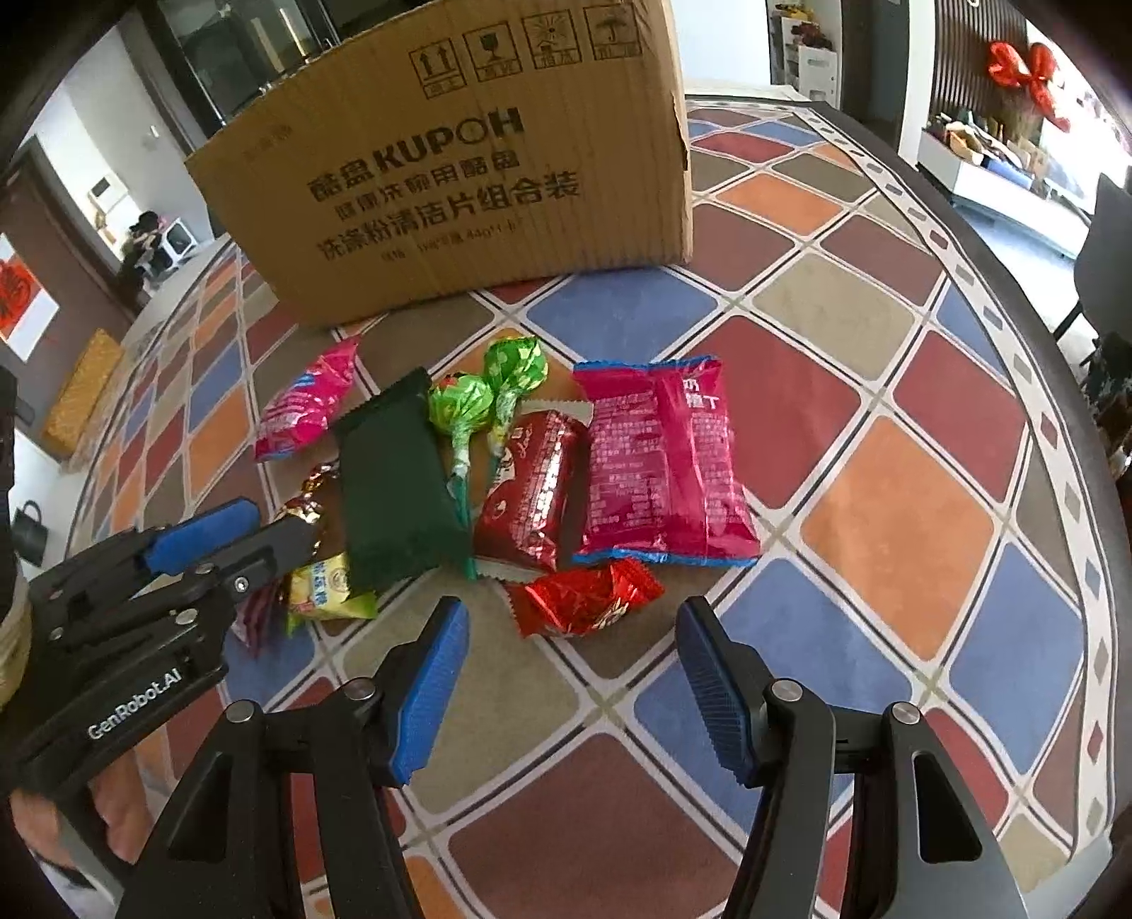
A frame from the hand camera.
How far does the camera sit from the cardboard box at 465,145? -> 12.9 centimeters.
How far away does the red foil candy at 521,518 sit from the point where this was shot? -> 12.7 centimeters.
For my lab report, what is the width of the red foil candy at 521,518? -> 2.2 centimeters.
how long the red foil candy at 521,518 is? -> 4.9 centimeters.
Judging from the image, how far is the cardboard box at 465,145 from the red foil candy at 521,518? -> 14.6 centimeters.
